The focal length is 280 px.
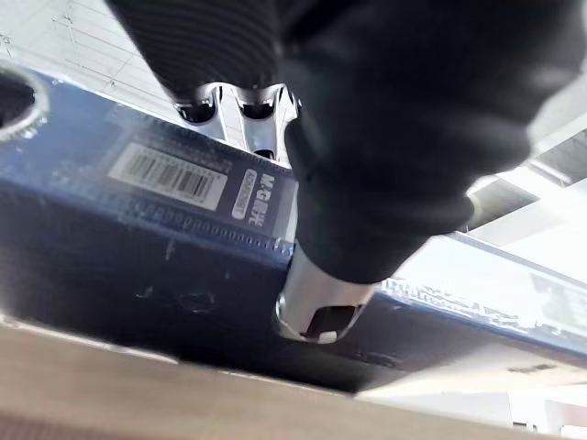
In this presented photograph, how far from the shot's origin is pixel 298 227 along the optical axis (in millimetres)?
73

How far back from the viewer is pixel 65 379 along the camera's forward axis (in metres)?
0.080

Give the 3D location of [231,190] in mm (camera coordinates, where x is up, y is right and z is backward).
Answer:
(13, -24, -96)

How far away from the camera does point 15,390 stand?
71 mm

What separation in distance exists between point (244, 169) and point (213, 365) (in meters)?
0.137

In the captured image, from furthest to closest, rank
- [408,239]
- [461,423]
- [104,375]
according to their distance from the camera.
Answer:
[461,423] → [104,375] → [408,239]

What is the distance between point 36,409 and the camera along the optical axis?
0.070m

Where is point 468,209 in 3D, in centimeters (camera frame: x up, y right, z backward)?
(0.4, 3.8, -6.3)

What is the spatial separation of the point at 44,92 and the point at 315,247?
0.316ft

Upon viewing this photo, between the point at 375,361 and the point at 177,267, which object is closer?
the point at 177,267

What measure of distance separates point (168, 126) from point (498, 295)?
0.495ft

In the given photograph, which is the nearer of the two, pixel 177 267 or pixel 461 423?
pixel 177 267

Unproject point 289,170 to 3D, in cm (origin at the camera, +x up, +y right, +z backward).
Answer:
(2.3, -0.4, -10.8)

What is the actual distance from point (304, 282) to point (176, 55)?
0.216 ft

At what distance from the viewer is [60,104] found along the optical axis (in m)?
0.085

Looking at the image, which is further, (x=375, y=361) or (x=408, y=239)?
(x=375, y=361)

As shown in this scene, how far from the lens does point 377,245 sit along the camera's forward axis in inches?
2.53

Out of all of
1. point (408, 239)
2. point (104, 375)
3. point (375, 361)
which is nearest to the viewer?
point (408, 239)

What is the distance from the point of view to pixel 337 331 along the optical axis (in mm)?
93

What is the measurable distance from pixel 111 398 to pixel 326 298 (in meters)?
0.069

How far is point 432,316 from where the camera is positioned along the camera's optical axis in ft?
0.361

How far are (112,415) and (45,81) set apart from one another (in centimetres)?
10.3

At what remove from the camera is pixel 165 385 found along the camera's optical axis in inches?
3.56
